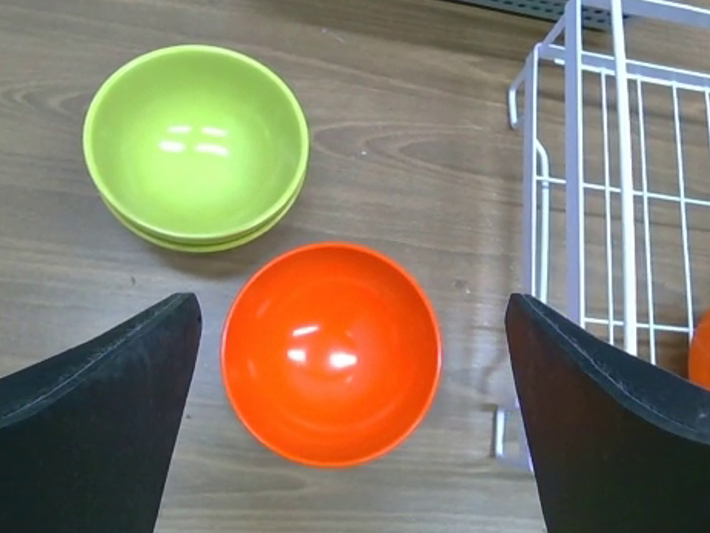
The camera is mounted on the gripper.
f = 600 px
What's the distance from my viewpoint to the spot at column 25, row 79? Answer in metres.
0.370 metres.
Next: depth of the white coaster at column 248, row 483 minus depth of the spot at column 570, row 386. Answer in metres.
Not in the image.
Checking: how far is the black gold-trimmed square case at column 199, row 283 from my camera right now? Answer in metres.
No black gold-trimmed square case in view.
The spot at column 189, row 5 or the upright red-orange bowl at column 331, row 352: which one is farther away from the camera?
The spot at column 189, row 5.
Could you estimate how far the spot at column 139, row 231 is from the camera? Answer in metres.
0.301 metres.
